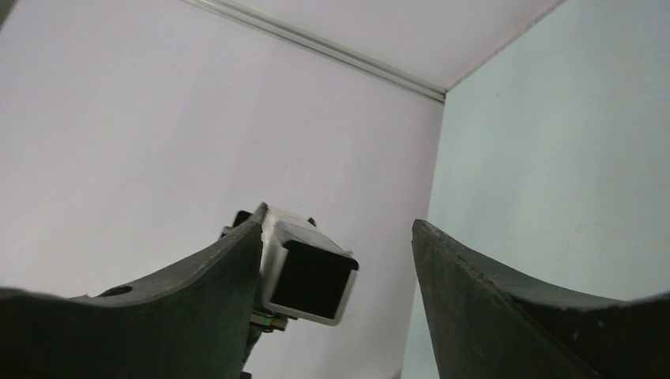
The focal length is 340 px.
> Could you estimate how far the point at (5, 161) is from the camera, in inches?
roughly 25 in
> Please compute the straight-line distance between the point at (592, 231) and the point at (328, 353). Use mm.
roughly 548 mm
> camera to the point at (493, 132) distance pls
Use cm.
roughly 64 cm
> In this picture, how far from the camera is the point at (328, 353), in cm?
roughly 72 cm
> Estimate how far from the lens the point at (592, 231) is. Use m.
roughly 0.40 m
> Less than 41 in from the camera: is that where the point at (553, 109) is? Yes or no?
yes
